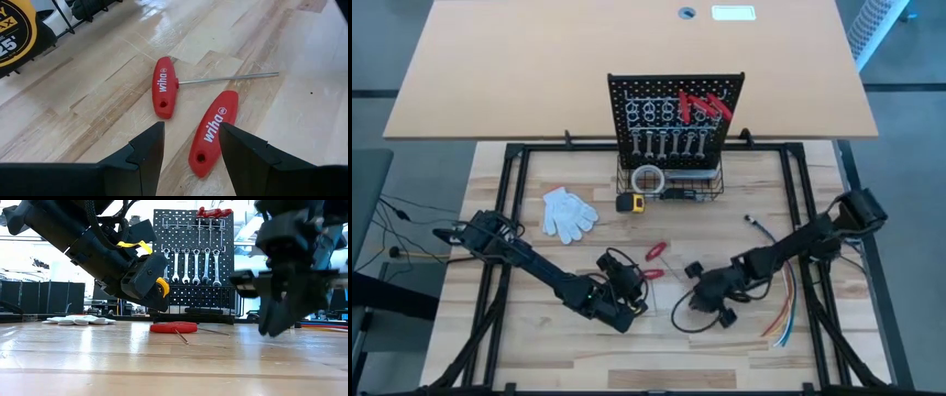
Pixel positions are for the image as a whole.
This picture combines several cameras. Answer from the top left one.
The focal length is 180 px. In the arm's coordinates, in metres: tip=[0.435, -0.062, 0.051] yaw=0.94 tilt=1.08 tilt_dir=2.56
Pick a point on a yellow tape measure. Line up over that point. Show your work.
Yellow tape measure: pixel (13, 38)
Where the gripper would land: (193, 150)
Offset right in the picture ≈ -0.142 m
Offset up in the picture ≈ 0.076 m
Picture right, in the arm's axes = (cos(yaw), sin(yaw)) = (cos(0.94), sin(0.94)) = (0.590, 0.808)
Picture up, in the arm's axes = (-sin(yaw), cos(yaw)) = (-0.808, 0.590)
Move = offset right × picture right + offset up × picture up = -0.142 × (0.590, 0.808) + 0.076 × (-0.808, 0.590) = (-0.145, -0.070) m
Target = tip + move = (0.435, -0.062) + (-0.145, -0.070) = (0.290, -0.132) m
Distance to move = √((-0.145)² + (-0.070)²) = 0.161 m
Lined up to begin with (within 0.02 m)? 0.161 ≥ 0.02, so no
